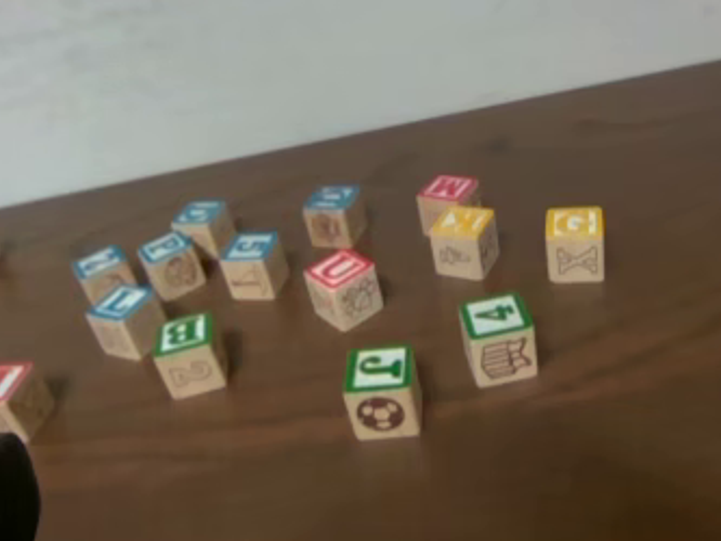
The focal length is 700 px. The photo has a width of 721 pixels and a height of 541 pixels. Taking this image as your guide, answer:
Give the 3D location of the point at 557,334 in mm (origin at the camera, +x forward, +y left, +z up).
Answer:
(359, -101, -32)

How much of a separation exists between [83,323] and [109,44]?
0.816 ft

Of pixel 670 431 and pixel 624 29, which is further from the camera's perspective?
pixel 624 29

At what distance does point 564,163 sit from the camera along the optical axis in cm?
50.4

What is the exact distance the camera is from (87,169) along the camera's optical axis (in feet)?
2.070

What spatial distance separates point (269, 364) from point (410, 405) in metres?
0.102

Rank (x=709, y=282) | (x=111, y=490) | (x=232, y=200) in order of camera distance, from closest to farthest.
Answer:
(x=111, y=490), (x=709, y=282), (x=232, y=200)

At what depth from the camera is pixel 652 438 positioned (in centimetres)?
29.6

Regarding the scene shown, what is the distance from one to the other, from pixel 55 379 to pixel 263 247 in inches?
5.59

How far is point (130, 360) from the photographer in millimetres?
414

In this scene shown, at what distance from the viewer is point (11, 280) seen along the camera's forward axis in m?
0.526

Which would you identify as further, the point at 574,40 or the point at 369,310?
the point at 574,40

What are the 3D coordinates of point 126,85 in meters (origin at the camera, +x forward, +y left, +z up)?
(0.590, 0.198, 0.157)

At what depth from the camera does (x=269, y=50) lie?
57.9 cm

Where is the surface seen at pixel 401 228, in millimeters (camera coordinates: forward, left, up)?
(475, -28, 29)

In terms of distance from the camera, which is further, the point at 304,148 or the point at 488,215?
the point at 304,148

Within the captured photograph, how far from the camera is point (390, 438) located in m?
0.325

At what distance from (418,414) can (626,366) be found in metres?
0.102

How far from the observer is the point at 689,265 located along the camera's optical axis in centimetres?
38.2

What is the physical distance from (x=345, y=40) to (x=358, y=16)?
0.022 metres

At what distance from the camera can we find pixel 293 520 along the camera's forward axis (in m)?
0.300

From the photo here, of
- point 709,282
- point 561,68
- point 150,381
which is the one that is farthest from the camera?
point 561,68

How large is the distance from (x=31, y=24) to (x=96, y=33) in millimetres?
51
